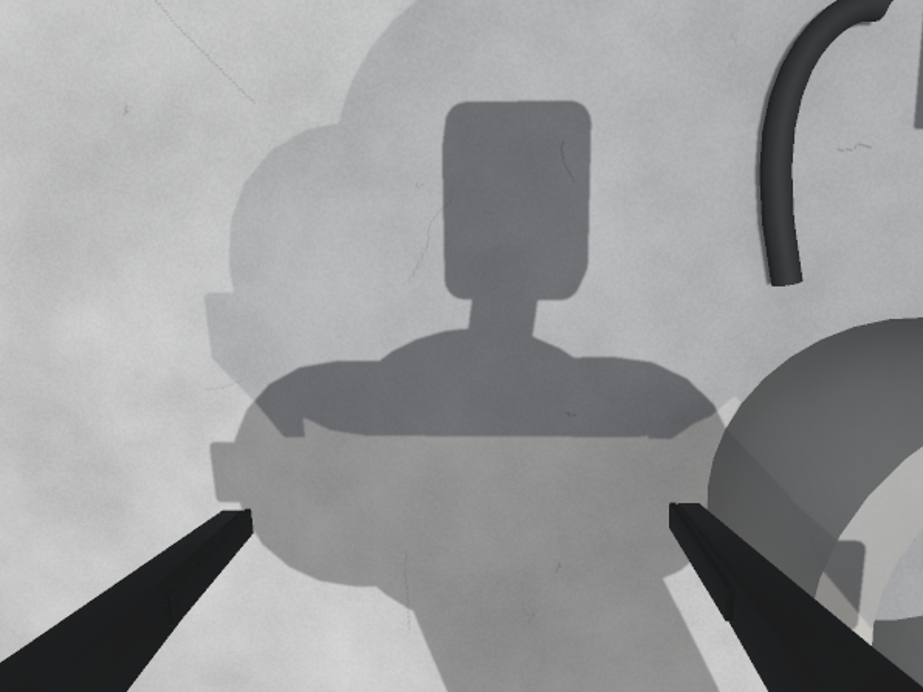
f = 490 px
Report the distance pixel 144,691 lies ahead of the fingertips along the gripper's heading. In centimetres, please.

roughly 3.6 cm

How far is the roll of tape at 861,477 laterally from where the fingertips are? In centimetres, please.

right by 7.3 cm

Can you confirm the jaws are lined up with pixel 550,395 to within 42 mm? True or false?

true

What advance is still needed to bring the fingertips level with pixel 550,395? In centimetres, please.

roughly 3.0 cm

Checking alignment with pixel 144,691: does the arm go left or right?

left

